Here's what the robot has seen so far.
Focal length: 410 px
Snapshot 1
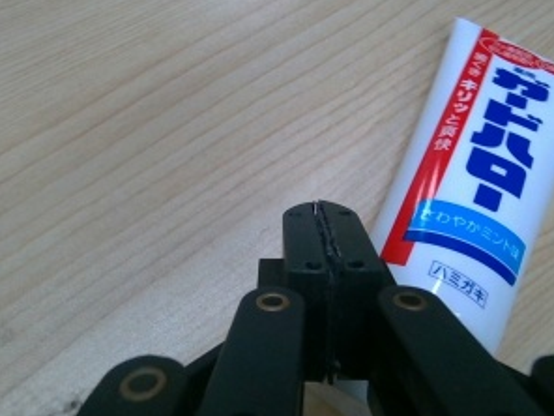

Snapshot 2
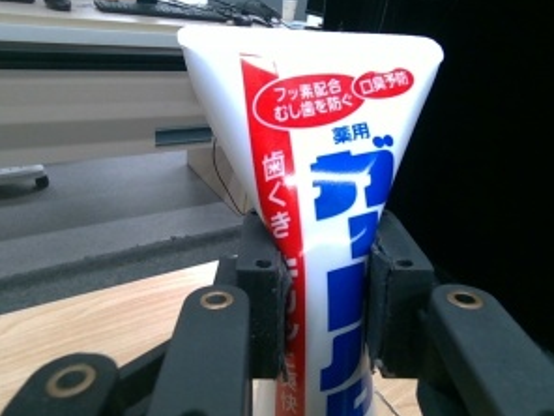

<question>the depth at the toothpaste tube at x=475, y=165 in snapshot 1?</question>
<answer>about 12.8 centimeters</answer>
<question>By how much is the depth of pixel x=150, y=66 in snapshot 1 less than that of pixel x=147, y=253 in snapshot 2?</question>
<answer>131.0 centimeters</answer>
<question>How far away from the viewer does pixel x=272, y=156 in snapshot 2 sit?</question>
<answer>about 8.4 centimeters</answer>
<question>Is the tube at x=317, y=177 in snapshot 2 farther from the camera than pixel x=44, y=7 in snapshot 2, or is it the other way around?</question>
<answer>pixel x=44, y=7 in snapshot 2</answer>
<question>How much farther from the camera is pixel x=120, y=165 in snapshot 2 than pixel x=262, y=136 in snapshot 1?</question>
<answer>191.6 centimeters</answer>
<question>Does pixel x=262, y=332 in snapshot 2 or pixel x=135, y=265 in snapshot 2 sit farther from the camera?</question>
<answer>pixel x=135, y=265 in snapshot 2</answer>
